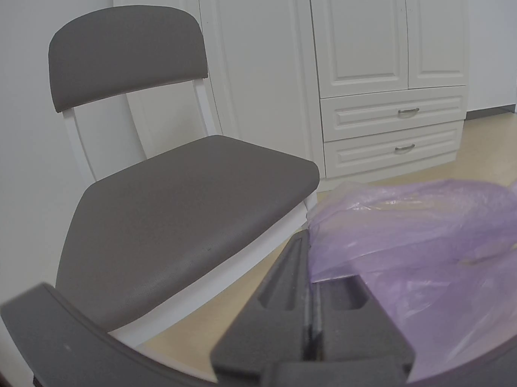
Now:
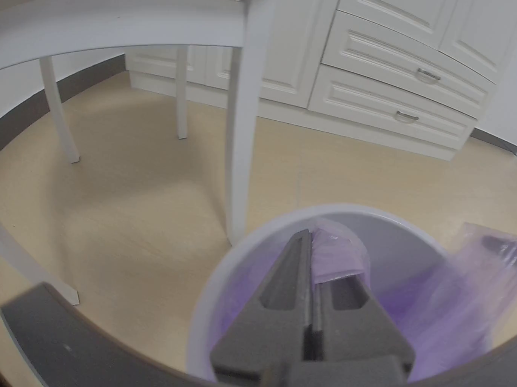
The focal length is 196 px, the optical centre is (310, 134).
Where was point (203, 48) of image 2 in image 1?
hidden
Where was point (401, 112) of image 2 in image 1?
[398, 147]
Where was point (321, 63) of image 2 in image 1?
[324, 142]
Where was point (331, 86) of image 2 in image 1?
[337, 154]
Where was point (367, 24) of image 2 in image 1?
[346, 99]
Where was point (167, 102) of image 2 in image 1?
hidden
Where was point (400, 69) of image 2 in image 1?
[385, 118]
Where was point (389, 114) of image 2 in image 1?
[389, 153]
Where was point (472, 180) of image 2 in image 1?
[480, 168]
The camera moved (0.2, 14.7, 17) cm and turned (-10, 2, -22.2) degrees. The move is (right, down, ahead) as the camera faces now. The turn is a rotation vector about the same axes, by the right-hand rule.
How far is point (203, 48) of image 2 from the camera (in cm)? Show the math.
In image 1: hidden, so can't triangulate
Depth ≈ 60.6 cm
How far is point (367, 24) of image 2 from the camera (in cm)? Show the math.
In image 1: (346, 99)
Lens distortion: too large to triangulate
Depth ≈ 56.6 cm
